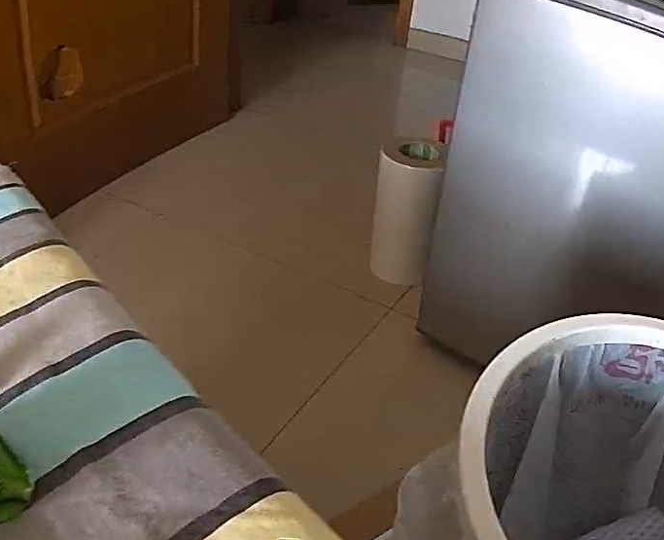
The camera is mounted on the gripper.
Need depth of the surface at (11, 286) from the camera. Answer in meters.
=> Estimated at 0.286 m.
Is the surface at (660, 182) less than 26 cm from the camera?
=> No.
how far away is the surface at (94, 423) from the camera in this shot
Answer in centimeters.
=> 21.6 cm.
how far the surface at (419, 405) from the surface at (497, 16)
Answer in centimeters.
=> Approximately 56.8 cm.
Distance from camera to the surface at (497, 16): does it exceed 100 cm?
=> No.
